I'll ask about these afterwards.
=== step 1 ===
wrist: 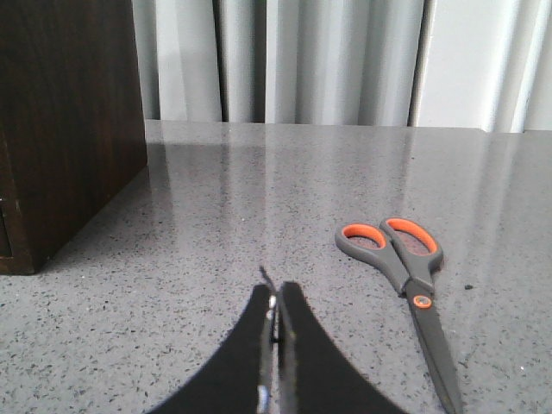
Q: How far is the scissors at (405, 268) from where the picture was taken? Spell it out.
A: Twelve inches.
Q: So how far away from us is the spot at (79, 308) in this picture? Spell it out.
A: Ten inches.
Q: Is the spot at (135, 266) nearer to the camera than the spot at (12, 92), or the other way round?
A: The spot at (12, 92).
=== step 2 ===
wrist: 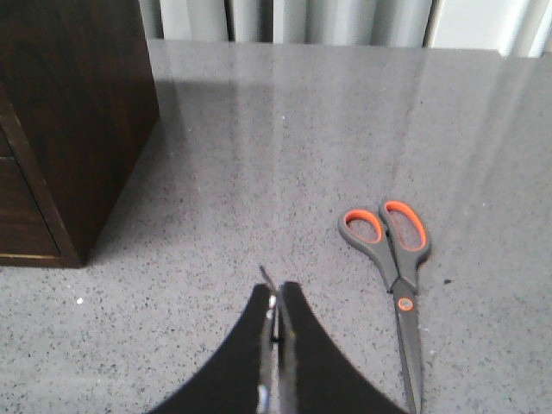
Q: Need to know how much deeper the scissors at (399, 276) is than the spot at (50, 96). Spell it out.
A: Two inches.
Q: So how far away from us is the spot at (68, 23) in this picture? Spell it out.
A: Twelve inches.
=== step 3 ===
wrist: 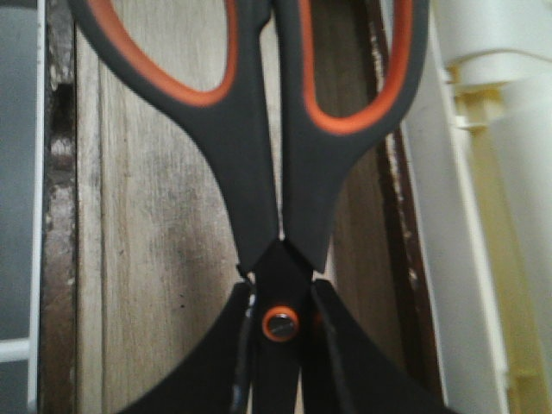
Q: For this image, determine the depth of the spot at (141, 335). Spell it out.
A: Eight inches.
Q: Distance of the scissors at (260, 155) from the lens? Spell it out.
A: Three inches.
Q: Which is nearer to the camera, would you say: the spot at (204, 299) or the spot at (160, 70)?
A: The spot at (160, 70).
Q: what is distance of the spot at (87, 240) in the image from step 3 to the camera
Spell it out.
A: Eight inches.
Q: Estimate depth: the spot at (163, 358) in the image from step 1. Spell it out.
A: Nine inches.
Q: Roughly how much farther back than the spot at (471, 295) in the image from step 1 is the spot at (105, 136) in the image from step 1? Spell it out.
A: Five inches.
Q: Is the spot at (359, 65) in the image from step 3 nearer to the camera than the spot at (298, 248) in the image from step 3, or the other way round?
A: The spot at (298, 248) in the image from step 3.
